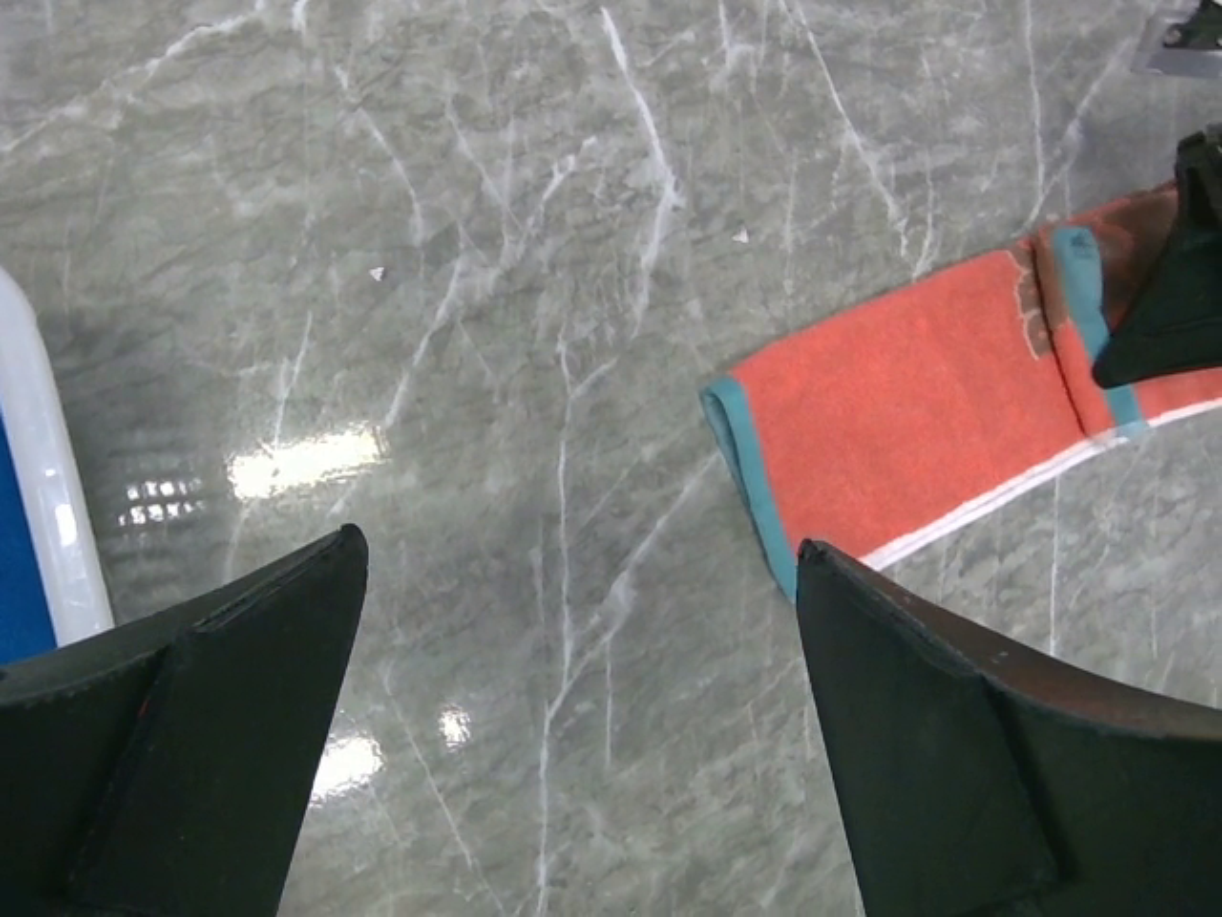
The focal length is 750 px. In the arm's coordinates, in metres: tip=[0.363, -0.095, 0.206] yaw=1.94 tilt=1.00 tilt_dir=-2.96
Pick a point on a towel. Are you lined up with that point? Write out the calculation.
Towel: pixel (881, 428)
Where the gripper would land if it went straight down: (477, 541)
Gap right in the image ≈ 0.203 m
Gap up in the image ≈ 0.060 m
Image right, in the arm's axes = (cos(yaw), sin(yaw)) = (cos(1.94), sin(1.94)) = (-0.361, 0.933)
Image up, in the arm's axes = (-sin(yaw), cos(yaw)) = (-0.933, -0.361)
Move = gap right * image right + gap up * image up = 0.203 * (-0.361, 0.933) + 0.060 * (-0.933, -0.361) = (-0.129, 0.168) m
Target = tip + move = (0.363, -0.095) + (-0.129, 0.168) = (0.234, 0.073) m
Length of the move = sqrt((-0.129)^2 + 0.168^2) = 0.212 m
Lined up (within 0.02 m)? 0.212 >= 0.02, so no
